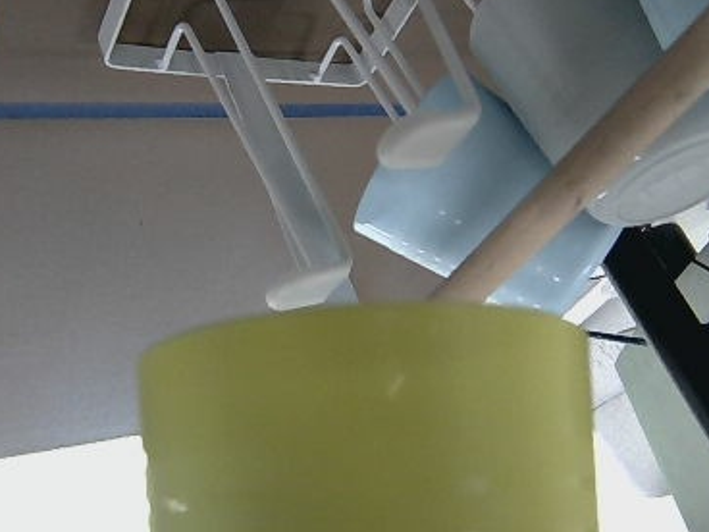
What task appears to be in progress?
Handling a cup near a drying rack or cup holder.
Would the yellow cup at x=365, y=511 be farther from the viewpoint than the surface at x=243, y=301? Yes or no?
No.
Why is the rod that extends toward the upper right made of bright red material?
It is not red; it is light brown.
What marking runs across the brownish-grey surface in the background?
A straight blue stripe.
